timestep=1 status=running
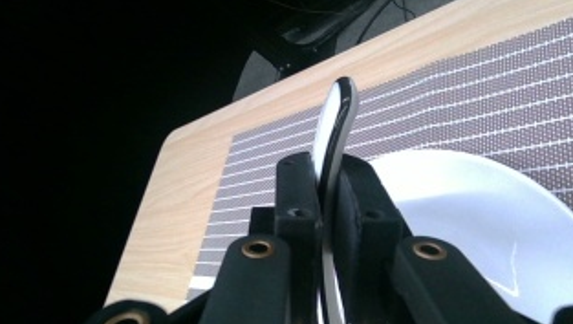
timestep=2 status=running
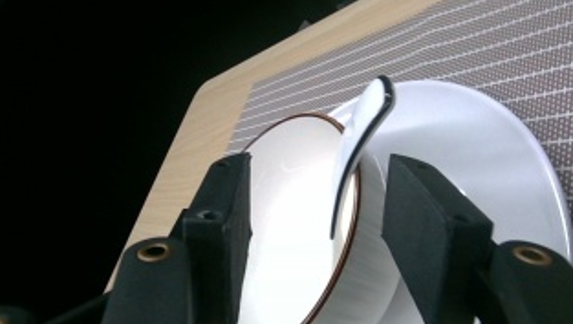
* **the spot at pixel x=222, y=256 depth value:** 7.4 cm
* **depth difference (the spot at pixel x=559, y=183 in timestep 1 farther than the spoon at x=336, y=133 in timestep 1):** 9.7 cm
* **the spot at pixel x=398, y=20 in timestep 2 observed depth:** 29.1 cm
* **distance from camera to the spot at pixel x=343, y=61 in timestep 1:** 35.1 cm
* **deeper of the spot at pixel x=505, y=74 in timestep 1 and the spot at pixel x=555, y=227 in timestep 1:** the spot at pixel x=505, y=74 in timestep 1
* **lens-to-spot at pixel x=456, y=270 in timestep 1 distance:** 6.3 cm
